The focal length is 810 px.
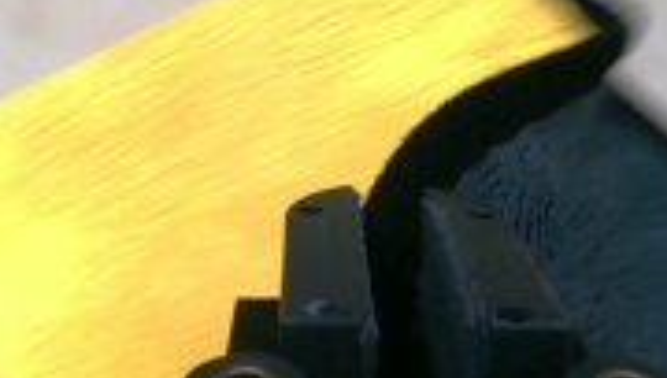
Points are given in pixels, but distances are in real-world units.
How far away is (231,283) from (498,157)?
6.2 centimetres

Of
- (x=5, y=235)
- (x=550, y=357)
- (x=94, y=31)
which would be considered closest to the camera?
(x=550, y=357)

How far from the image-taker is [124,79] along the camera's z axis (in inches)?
6.46

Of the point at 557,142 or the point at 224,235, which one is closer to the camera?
the point at 224,235

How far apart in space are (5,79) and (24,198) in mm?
43

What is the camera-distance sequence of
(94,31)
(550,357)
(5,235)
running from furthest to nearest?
1. (94,31)
2. (5,235)
3. (550,357)

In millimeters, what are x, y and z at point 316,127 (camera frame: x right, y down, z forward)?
(-4, -13, 168)

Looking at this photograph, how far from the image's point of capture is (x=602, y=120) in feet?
0.606

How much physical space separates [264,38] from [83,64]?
0.126 ft

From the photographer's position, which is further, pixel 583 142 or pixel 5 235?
pixel 583 142

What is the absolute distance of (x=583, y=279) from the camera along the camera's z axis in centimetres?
16.2

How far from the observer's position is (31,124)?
157 mm

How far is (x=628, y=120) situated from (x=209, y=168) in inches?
3.76

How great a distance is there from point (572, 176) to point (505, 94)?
0.023 metres

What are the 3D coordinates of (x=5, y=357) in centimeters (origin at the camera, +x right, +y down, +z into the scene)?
(-5.7, 2.9, 13.8)

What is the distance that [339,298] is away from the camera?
0.252 ft

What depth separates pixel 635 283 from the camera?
162 millimetres

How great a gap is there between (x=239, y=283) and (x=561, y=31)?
0.090 metres

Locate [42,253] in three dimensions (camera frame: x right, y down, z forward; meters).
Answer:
(-0.054, 0.012, 0.148)

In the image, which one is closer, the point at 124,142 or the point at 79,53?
the point at 124,142

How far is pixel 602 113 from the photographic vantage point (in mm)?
186

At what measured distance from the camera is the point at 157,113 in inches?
6.42

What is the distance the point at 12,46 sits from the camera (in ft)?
0.616
